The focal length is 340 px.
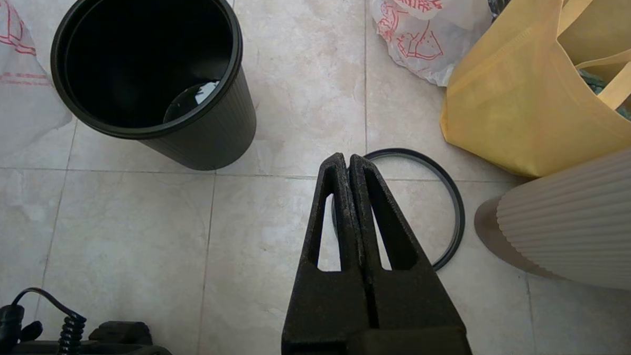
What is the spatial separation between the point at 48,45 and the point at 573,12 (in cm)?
96.7

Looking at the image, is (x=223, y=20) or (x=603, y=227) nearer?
(x=603, y=227)

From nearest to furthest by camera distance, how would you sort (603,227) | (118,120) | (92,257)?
1. (603,227)
2. (118,120)
3. (92,257)

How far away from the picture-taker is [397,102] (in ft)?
2.31

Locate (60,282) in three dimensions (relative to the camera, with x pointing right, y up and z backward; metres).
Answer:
(-0.481, -0.197, -0.635)

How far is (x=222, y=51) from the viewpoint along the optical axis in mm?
619

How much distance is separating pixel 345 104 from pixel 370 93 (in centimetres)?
5.7

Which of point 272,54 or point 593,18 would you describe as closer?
point 593,18

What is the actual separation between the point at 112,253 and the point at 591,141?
2.587ft

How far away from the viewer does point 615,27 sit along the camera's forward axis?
0.42 metres

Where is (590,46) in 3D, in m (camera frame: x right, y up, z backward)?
(0.379, 0.181, -0.455)

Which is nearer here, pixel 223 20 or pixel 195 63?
pixel 223 20

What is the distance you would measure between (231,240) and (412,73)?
507 mm

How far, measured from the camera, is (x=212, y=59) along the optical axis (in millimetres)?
658

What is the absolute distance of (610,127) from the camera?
14.41 inches

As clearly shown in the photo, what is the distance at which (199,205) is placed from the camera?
26.18 inches

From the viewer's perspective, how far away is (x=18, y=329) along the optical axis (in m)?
0.42

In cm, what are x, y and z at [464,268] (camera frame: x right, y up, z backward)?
(28.7, -17.5, -64.4)

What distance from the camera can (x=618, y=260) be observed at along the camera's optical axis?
1.183ft

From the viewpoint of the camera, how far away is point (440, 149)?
0.68 m

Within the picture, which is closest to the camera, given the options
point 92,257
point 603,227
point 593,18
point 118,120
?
point 603,227

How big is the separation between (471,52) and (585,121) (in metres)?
0.25

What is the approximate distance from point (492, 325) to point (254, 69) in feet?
2.27
